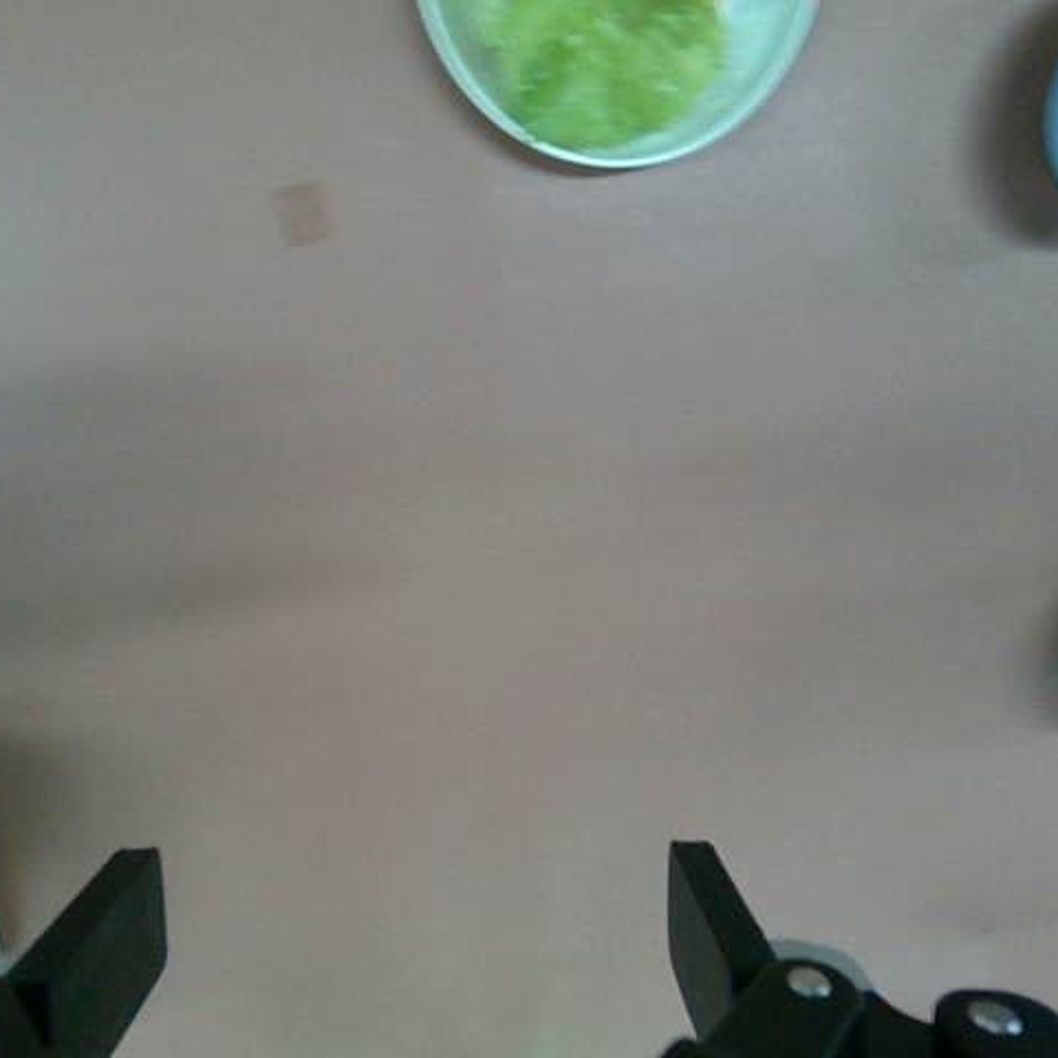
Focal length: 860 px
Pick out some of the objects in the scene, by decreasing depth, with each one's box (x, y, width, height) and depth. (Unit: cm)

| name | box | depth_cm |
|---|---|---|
| light green bowl | [419, 0, 399, 168] | 43.8 |
| green lettuce | [478, 0, 247, 148] | 41.8 |

